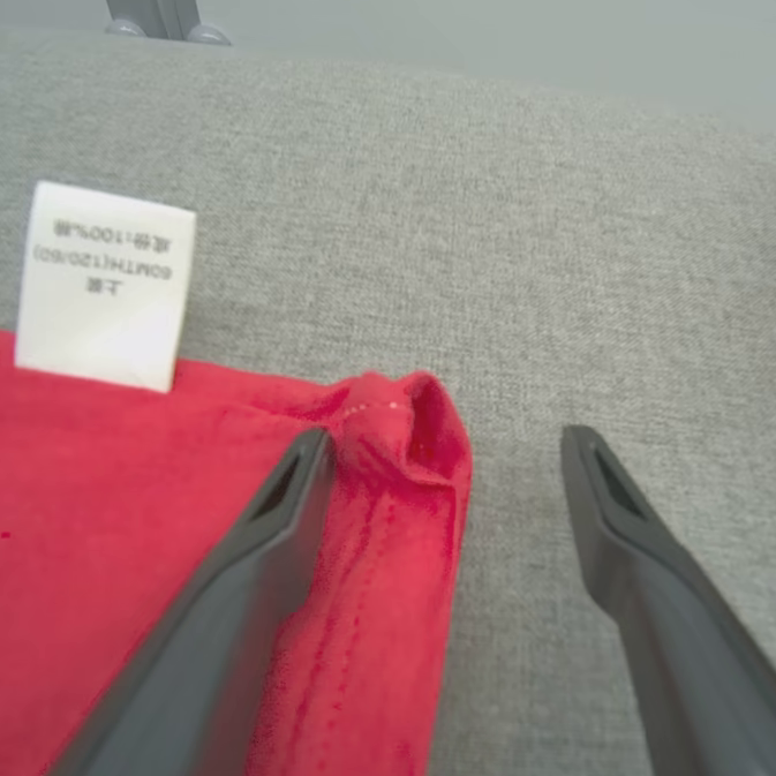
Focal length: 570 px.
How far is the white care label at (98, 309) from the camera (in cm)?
9.9
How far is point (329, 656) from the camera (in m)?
0.082
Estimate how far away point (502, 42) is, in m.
0.461
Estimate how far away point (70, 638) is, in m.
0.081
